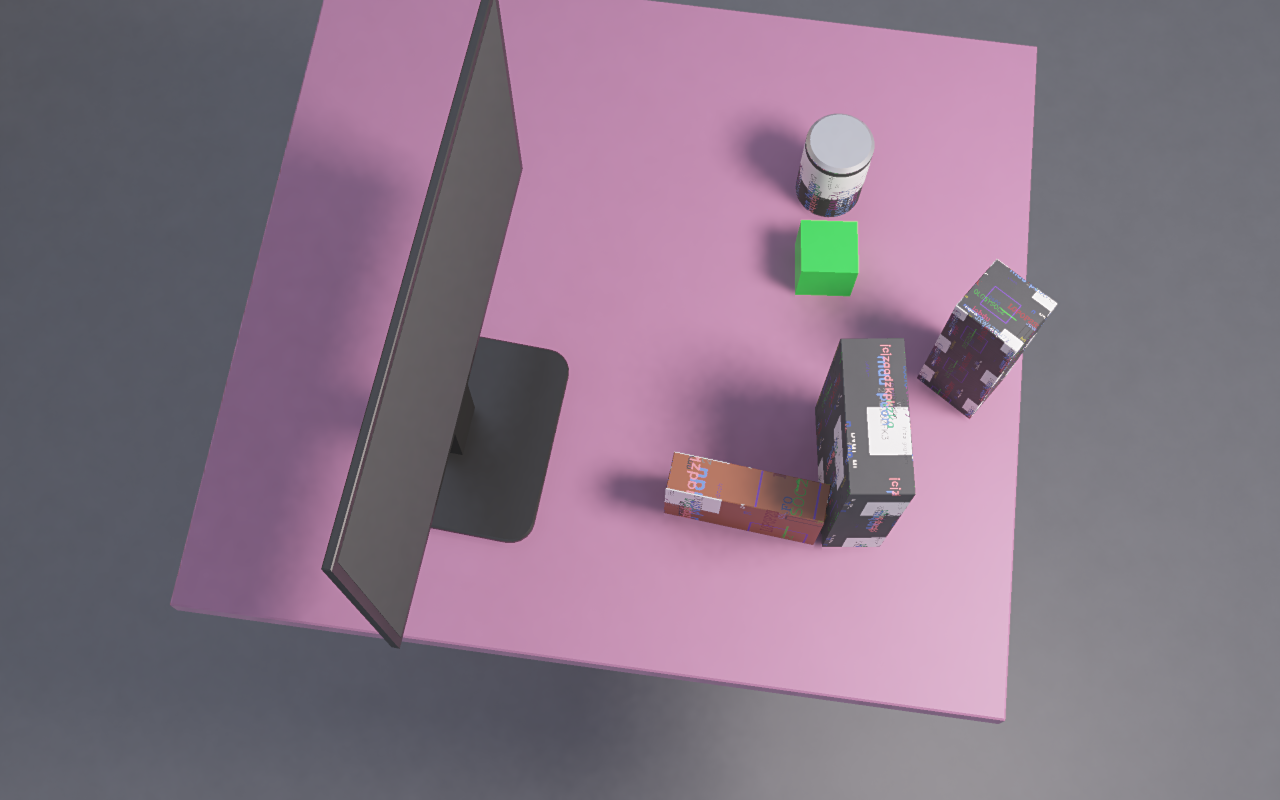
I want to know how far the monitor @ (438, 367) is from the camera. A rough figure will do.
4 ft
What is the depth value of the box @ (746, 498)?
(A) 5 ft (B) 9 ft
A
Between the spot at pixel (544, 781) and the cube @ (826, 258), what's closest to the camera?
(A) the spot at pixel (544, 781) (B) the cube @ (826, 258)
B
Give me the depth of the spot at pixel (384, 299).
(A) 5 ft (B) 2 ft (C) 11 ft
A
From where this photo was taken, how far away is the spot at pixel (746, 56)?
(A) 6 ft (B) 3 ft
A
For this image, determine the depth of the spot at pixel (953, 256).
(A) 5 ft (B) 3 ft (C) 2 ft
A
